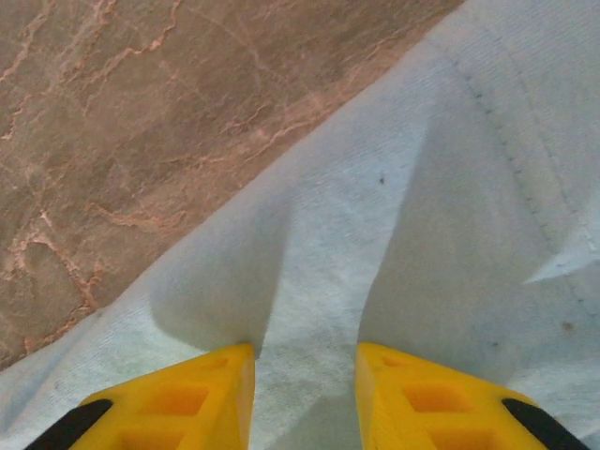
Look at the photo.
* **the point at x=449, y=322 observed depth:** 3 inches
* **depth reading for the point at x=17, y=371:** 5 inches
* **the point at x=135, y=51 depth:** 4 inches
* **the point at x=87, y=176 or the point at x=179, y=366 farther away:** The point at x=87, y=176
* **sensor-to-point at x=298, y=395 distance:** 4 inches
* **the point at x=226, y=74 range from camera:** 4 inches
